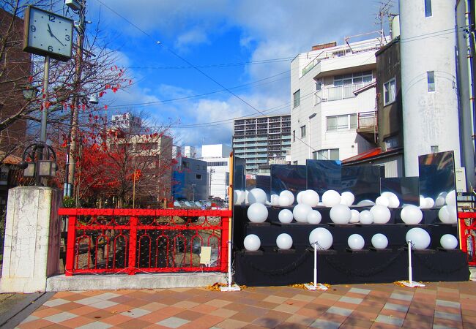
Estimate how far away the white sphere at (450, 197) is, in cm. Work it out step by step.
Edge pixels: (451, 190), (451, 205)
Actual size ≈ 35.0 cm
Size in pixels = 205 - 190 = 15 px
Focal length ≈ 340 px
Distance = focal length × actual size / size in pixels = 340 × 35.0 / 15 = 793.3 cm
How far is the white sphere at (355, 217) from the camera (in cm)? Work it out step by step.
Edge pixels: (354, 209), (354, 223)
Actual size ≈ 33.0 cm
Size in pixels = 223 - 209 = 14 px
Distance = focal length × actual size / size in pixels = 340 × 33.0 / 14 = 801.4 cm
